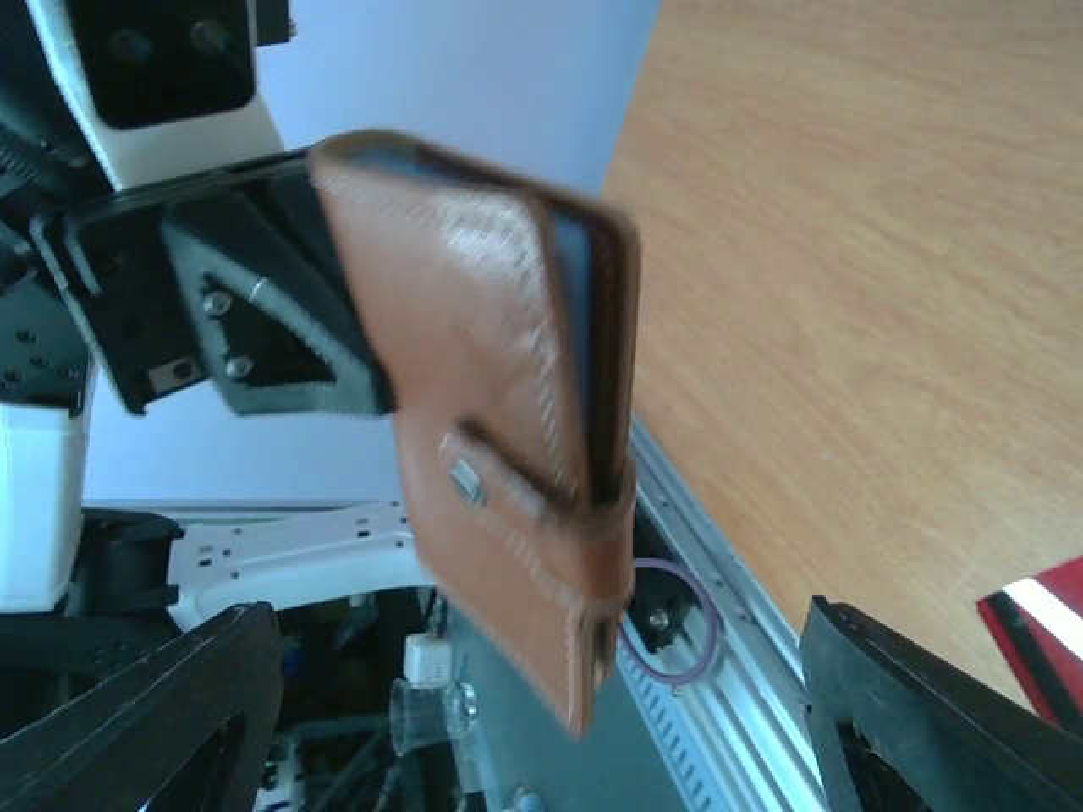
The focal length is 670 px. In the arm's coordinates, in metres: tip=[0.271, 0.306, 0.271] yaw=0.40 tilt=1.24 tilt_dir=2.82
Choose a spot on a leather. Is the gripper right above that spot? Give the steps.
Leather: pixel (516, 474)
Where the gripper would land: right of the image
Gap right in the image: about -0.013 m
Gap up in the image: about 0.025 m
Image right, in the arm's axes = (cos(yaw), sin(yaw)) = (cos(0.40), sin(0.40)) = (0.921, 0.389)
Image up, in the arm's axes = (-sin(yaw), cos(yaw)) = (-0.389, 0.921)
Move = gap right * image right + gap up * image up = -0.013 * (0.921, 0.389) + 0.025 * (-0.389, 0.921) = (-0.022, 0.018) m
New position = tip + move = (0.271, 0.306) + (-0.022, 0.018) = (0.249, 0.324) m
Length of the move = sqrt((-0.022)^2 + 0.018^2) = 0.028 m
Lined up (within 0.02 m)? 0.028 >= 0.02, so no
